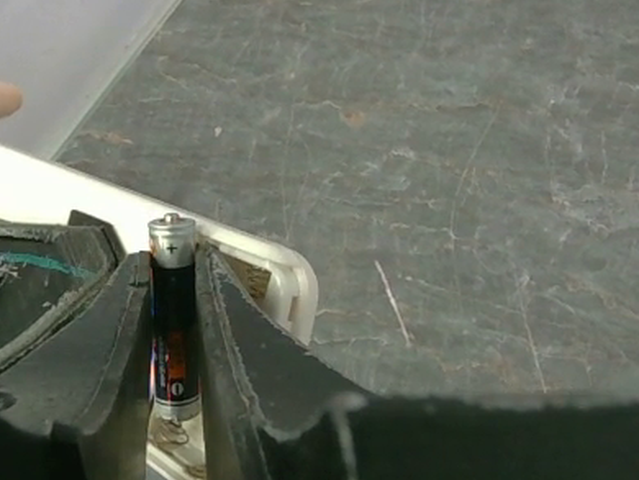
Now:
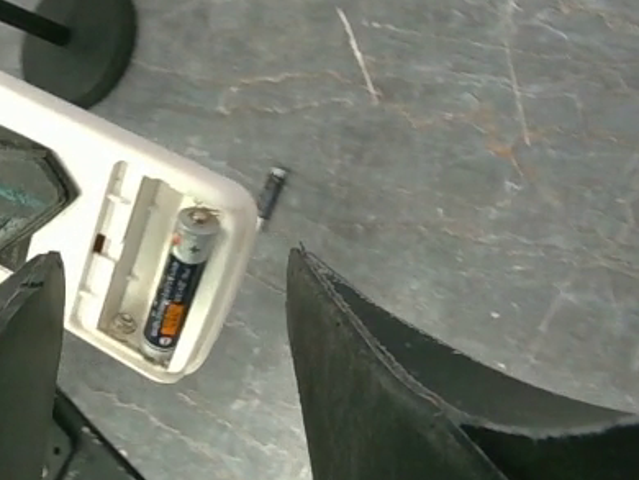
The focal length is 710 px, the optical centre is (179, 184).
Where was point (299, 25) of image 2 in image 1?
[338, 268]
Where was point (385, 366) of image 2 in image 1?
on the gripper
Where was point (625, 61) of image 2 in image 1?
[622, 337]
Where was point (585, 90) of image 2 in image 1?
[592, 357]
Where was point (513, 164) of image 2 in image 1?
hidden
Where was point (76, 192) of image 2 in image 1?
moved
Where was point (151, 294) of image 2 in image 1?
hidden
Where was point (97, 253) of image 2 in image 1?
hidden
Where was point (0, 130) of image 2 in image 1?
moved
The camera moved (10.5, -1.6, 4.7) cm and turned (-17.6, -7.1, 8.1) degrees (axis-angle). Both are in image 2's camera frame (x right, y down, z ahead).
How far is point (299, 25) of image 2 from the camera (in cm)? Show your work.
Match in image 1: (338, 268)
Lens distortion: small
Without the rotation = (338, 268) rotated by (17.6, 7.1, -8.1) degrees = (432, 16)
Parallax in x = 432 - 299 = 133 px
Pixels from centre = 432 - 179 = 253 px
Depth = (focal length * move right - pixels from centre * move ahead) / parallax = (710 * 10.5 - 253 * 4.7) / 133 = (7455 - 1189.1) / 133 = 6265.9 / 133 = 47.1 cm
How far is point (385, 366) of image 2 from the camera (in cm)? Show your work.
Match in image 1: it moves with the camera, so can't triangulate
Estimated depth: about 8.5 cm
